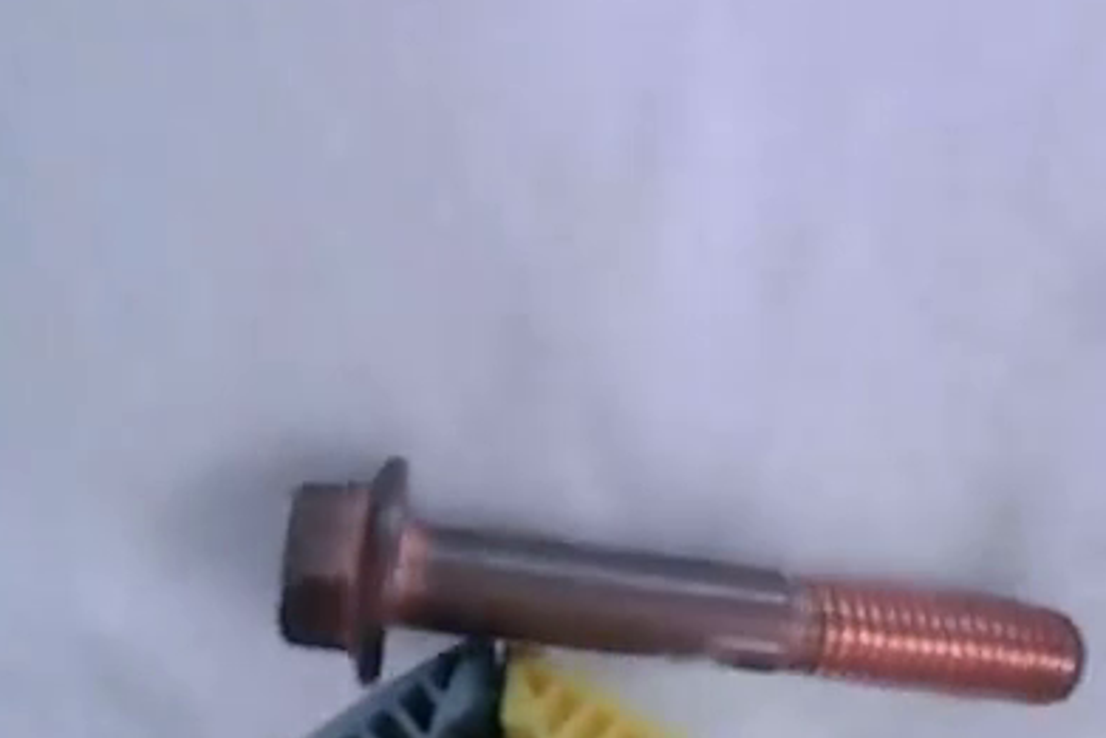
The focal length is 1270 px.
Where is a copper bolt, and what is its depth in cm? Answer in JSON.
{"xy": [606, 589], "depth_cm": 12.3}
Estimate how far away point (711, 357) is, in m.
0.120
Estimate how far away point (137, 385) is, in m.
0.121
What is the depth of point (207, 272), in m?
0.118
